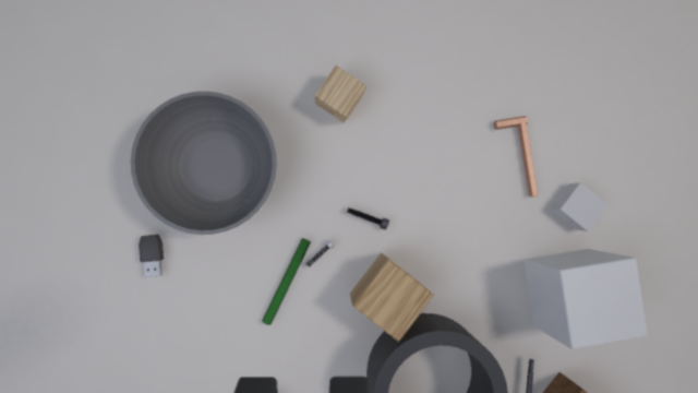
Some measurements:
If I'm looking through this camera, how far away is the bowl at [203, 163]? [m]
0.337m.
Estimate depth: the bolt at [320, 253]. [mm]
340mm.
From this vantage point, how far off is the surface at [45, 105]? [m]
0.334m.
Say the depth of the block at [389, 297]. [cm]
30.6cm.
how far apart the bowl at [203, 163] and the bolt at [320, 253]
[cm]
11.6cm.
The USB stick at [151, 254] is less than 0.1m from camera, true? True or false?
False.
